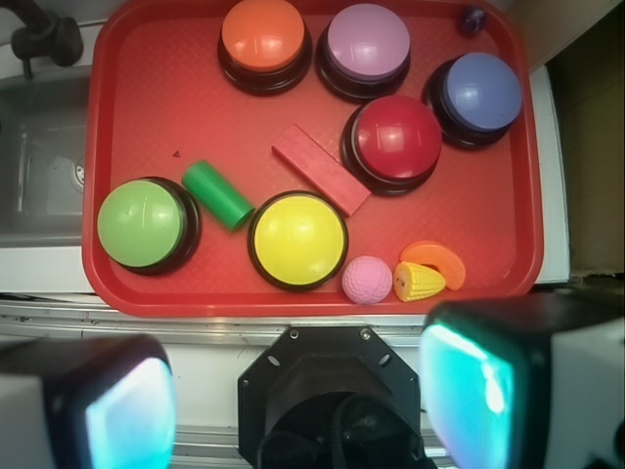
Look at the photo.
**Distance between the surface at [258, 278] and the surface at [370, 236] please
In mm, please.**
Around 104mm, point to point.

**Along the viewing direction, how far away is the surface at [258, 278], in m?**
It's 0.281m away.

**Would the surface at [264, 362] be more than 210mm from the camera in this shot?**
Yes

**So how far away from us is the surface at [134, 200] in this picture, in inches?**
About 9.9in from the camera.

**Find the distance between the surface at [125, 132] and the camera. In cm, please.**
Around 28.5cm.

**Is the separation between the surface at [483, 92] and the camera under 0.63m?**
Yes

